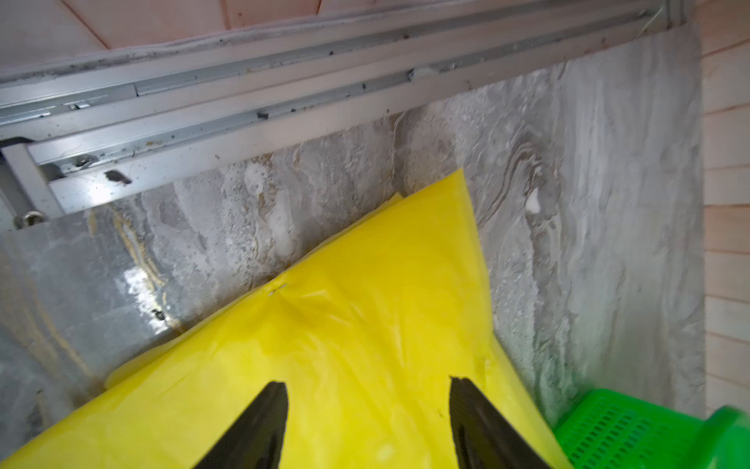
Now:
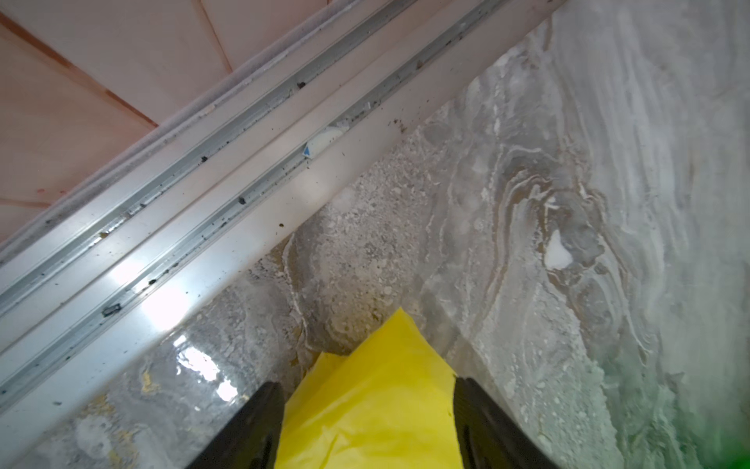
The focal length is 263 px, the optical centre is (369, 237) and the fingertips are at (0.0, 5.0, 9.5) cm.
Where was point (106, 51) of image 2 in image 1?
out of view
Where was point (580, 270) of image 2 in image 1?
[542, 219]
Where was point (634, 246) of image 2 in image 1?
[572, 220]
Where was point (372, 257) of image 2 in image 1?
[440, 150]
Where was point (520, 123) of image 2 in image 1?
[535, 114]
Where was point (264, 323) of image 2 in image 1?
[372, 158]
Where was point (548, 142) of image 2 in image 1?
[546, 133]
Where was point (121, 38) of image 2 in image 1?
out of view
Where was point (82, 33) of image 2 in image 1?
out of view
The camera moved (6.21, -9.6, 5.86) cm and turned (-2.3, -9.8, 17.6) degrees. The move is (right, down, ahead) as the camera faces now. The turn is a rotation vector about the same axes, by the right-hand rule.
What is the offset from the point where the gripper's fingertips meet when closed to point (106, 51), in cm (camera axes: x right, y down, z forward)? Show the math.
Same point in image 1: out of view, so can't triangulate
Estimated depth ~ 9.3 cm
Right of the camera ~ -9.4 cm
Down from the camera ~ -6.2 cm
Offset = (right, down, depth) - fingertips = (-9.4, -6.2, 9.3) - (0.0, 5.0, 9.5) = (-9.4, -11.2, -0.2) cm
If I closed now, would that point be between the fingertips? no
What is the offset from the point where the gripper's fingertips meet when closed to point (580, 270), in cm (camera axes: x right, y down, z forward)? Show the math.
Same point in image 1: (542, 219)
Lens distortion: small
With the camera's turn undone = (542, 219) rotated by (2.3, 9.8, -17.6) degrees = (598, 138)
Parallax in y = 138 - 270 = -132 px
Pixels from centre = 138 - 237 = -99 px
Depth = (focal length * move down - pixels from centre * move ahead) / parallax = (263 * (-9.6) - (-99) * 5.86) / (-132) = (-2524.8 - (-580.14)) / (-132) = -1944.66 / (-132) = 14.7 cm
Right of the camera = (x - centre x) * depth / focal length = (580 - 369) * 14.7 / 263 = 11.8 cm
Down from the camera = (y - centre y) * depth / focal length = (270 - 237) * 14.7 / 263 = 1.8 cm
Offset = (right, down, depth) - fingertips = (11.8, 1.8, 14.7) - (0.0, 5.0, 9.5) = (11.8, -3.2, 5.2) cm
If I closed now, would that point be between the fingertips? no
